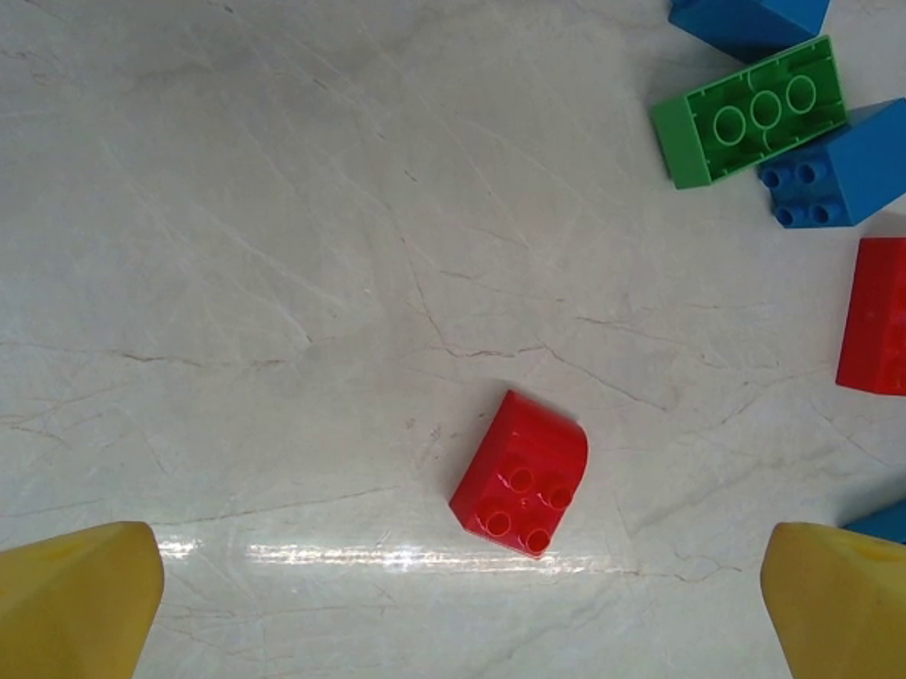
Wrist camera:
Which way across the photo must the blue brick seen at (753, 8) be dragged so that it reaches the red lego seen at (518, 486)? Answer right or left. left
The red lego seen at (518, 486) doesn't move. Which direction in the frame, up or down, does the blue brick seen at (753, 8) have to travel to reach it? down
